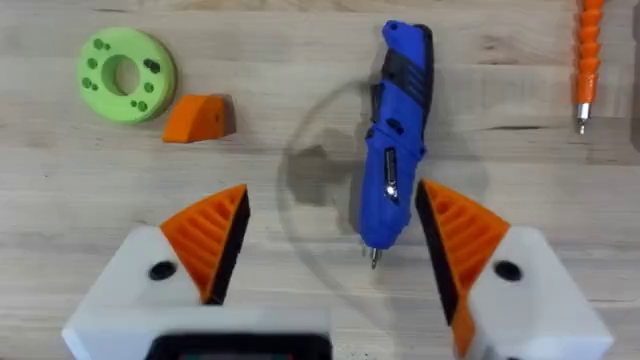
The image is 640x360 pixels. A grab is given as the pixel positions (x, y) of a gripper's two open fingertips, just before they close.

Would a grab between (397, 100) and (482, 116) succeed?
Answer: No

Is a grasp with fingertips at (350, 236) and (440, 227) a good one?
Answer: No

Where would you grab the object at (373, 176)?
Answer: [[353, 136], [435, 141]]

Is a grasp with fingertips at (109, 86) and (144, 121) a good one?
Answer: No

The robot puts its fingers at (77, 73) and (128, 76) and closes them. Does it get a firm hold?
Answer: Yes

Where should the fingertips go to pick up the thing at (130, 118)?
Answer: [[126, 79], [127, 128]]

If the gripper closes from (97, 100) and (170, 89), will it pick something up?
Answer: No

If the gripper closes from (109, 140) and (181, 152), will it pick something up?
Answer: No

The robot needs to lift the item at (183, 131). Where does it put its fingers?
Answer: [[151, 104], [233, 134]]

